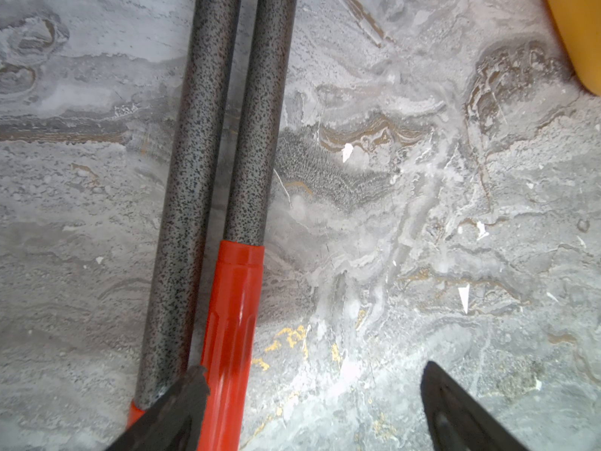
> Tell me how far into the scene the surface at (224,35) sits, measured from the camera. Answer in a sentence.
From where the picture was taken, the surface at (224,35) is about 13.4 centimetres away.
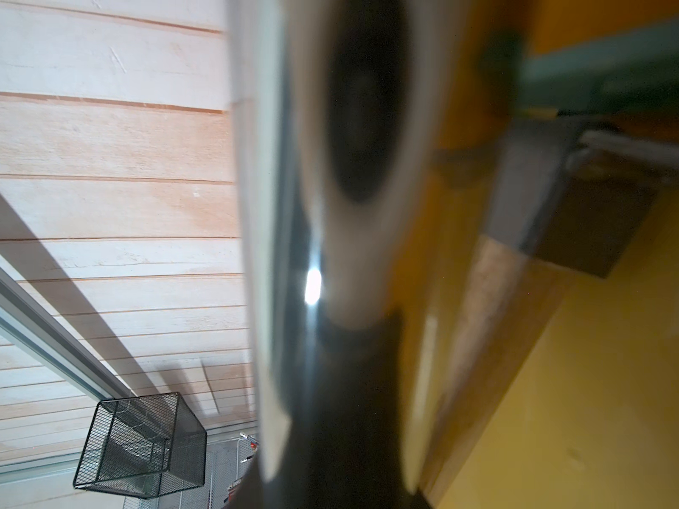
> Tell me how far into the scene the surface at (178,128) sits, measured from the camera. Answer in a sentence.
From where the picture was taken, the surface at (178,128) is about 23.4 centimetres away.
